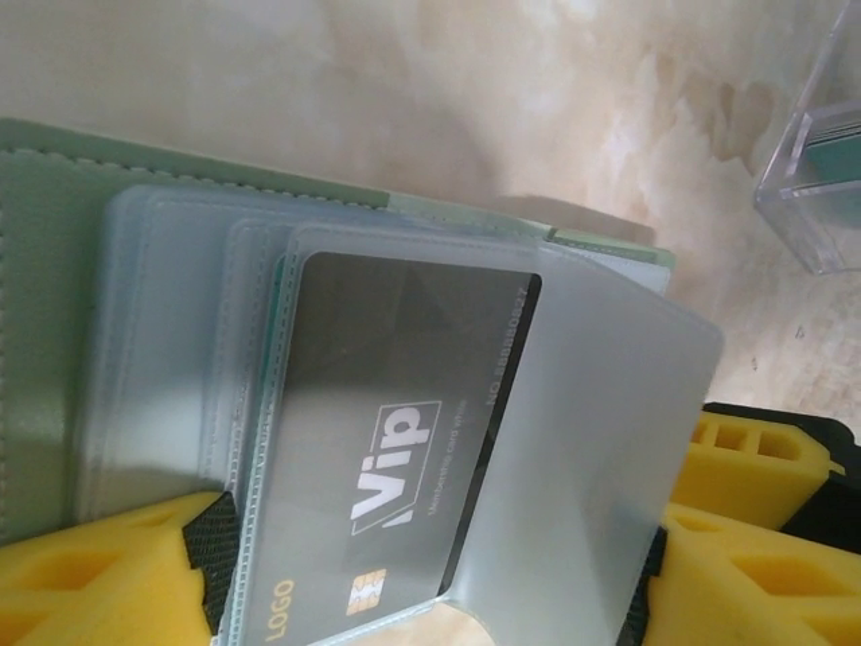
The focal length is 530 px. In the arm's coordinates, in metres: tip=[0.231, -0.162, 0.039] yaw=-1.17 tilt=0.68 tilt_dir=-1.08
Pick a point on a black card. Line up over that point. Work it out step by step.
Black card: at (392, 459)
Going straight down, the gripper lands at: (367, 467)
Gap right in the picture ≈ 0.006 m
Gap up in the picture ≈ -0.001 m
Picture right, in the arm's axes = (cos(yaw), sin(yaw)) = (cos(-1.17), sin(-1.17)) = (0.390, -0.921)
Picture up, in the arm's axes = (-sin(yaw), cos(yaw)) = (0.921, 0.390)
Move = gap right * picture right + gap up * picture up = 0.006 * (0.390, -0.921) + (-0.001) * (0.921, 0.390) = (0.001, -0.006) m
Goal = tip + move = (0.231, -0.162) + (0.001, -0.006) = (0.232, -0.168) m
Length of the move = sqrt(0.001^2 + (-0.006)^2) = 0.006 m
Lined up before the move (within 0.02 m)? 0.006 < 0.02, so yes
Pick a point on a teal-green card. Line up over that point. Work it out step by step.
Teal-green card: at (837, 162)
Going straight down, the gripper lands at: (367, 467)
Gap right in the picture ≈ 0.191 m
Gap up in the picture ≈ 0.049 m
Picture right, in the arm's axes = (cos(yaw), sin(yaw)) = (cos(-1.17), sin(-1.17)) = (0.390, -0.921)
Picture up, in the arm's axes = (-sin(yaw), cos(yaw)) = (0.921, 0.390)
Move = gap right * picture right + gap up * picture up = 0.191 * (0.390, -0.921) + 0.049 * (0.921, 0.390) = (0.120, -0.157) m
Goal = tip + move = (0.231, -0.162) + (0.120, -0.157) = (0.351, -0.319) m
Length of the move = sqrt(0.120^2 + (-0.157)^2) = 0.198 m
Lined up before the move (within 0.02 m)? 0.198 >= 0.02, so no
